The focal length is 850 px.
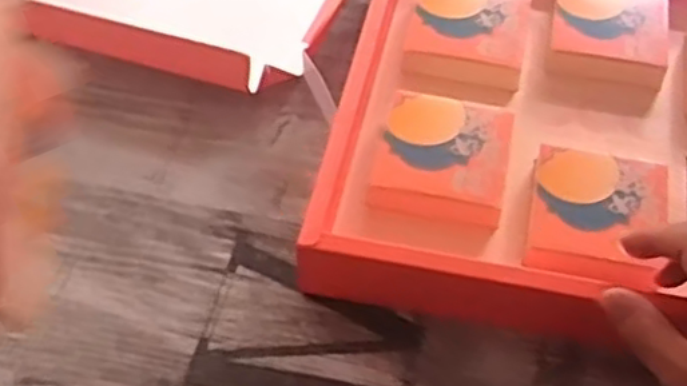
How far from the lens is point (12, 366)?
530 millimetres

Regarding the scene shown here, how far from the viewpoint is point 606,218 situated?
20.50 inches

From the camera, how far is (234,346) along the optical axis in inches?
20.97

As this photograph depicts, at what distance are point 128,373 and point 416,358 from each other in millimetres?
173

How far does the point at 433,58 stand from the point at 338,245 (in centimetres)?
17.7

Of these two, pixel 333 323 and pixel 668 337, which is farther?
pixel 333 323

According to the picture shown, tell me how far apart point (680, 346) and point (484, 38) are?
0.283 metres

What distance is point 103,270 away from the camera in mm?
563

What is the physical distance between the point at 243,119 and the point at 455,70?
162 mm

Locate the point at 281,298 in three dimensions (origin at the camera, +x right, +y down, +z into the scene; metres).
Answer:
(-0.039, 0.067, 0.551)

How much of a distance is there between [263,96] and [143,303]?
0.187 metres

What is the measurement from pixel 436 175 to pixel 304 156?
0.113 meters

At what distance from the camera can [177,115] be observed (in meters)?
0.648

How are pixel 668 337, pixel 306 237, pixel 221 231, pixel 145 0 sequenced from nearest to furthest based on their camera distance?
pixel 668 337 → pixel 306 237 → pixel 221 231 → pixel 145 0

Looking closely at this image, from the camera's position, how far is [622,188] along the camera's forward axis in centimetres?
53.3

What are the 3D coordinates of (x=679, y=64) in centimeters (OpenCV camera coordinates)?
(24.7, -9.4, 59.9)

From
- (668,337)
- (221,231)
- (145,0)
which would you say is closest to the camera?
(668,337)

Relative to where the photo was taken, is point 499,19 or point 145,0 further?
point 145,0

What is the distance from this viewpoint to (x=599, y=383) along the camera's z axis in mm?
512

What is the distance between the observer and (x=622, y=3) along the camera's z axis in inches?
24.81

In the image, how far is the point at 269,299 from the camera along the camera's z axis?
1.805 ft

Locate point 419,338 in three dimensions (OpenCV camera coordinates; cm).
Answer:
(4.8, 9.1, 53.2)
